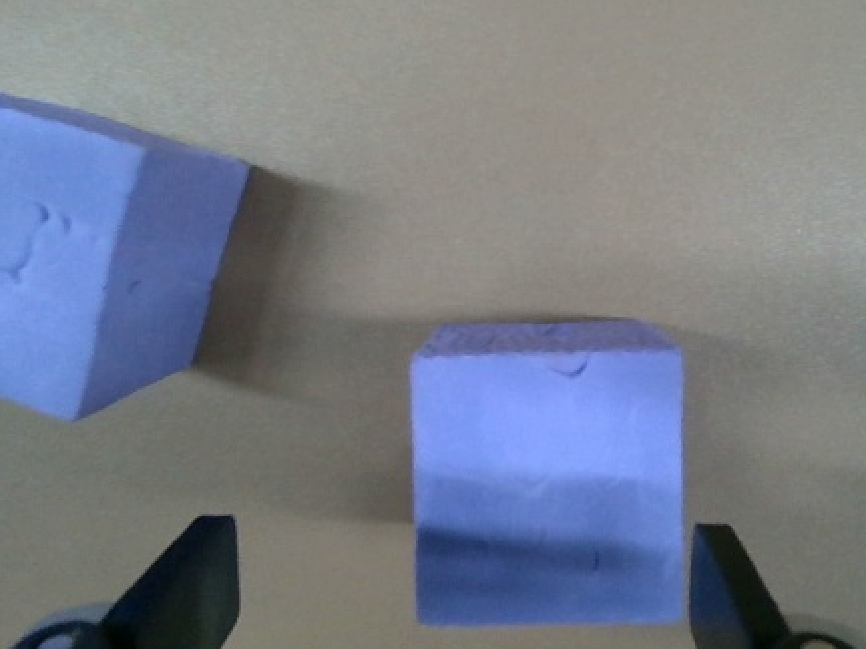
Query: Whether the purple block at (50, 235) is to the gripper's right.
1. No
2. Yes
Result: 1. No
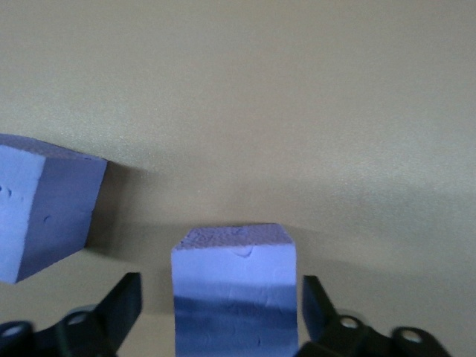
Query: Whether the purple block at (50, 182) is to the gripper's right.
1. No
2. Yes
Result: 1. No
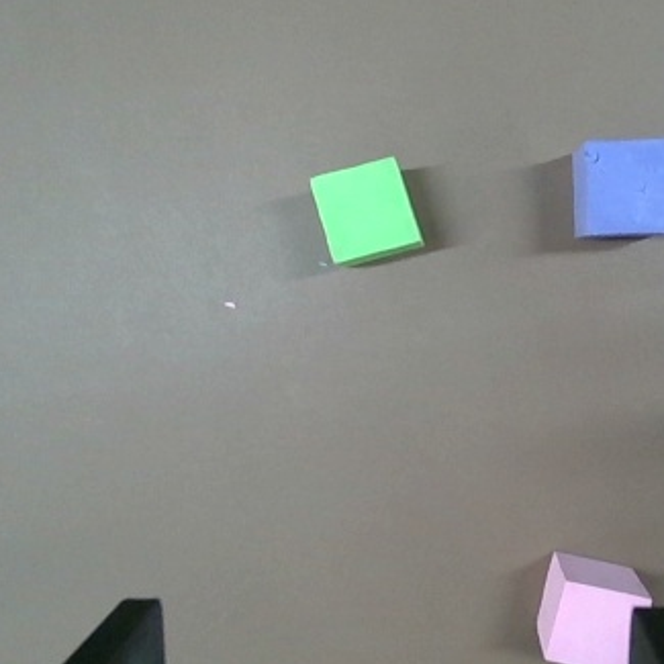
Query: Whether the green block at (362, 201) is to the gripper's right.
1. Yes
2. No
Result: 2. No
